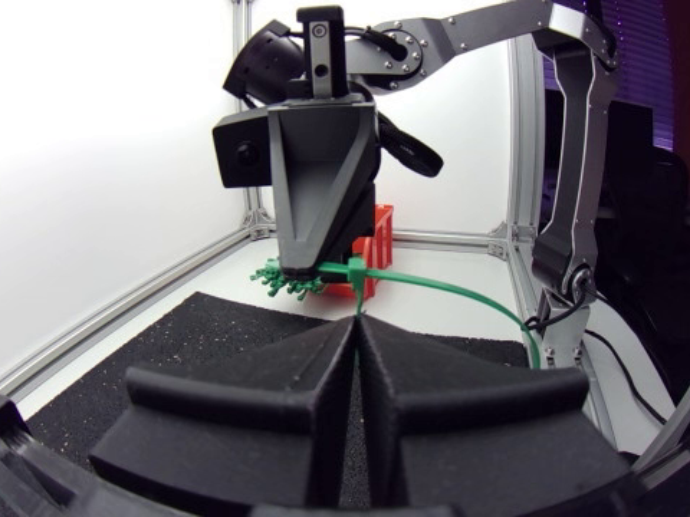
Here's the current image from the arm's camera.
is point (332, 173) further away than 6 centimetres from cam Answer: yes
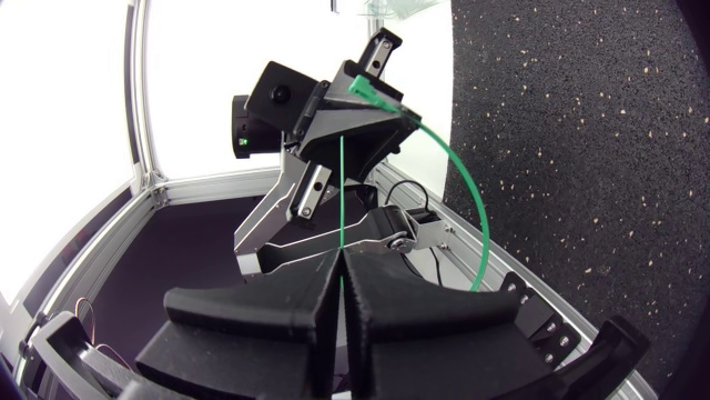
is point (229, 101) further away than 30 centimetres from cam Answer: yes
